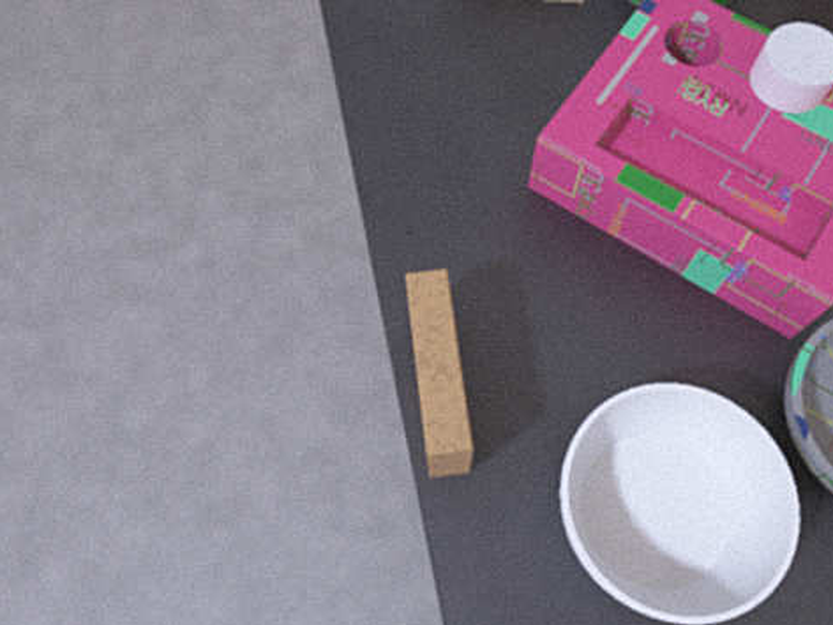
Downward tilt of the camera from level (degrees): 67
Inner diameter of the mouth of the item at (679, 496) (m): 0.089
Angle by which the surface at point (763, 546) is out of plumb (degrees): 16
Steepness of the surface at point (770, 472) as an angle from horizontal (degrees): 81
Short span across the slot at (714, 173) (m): 0.037
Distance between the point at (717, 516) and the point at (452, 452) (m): 0.127
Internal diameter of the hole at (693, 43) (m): 0.030
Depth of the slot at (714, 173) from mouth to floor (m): 0.015
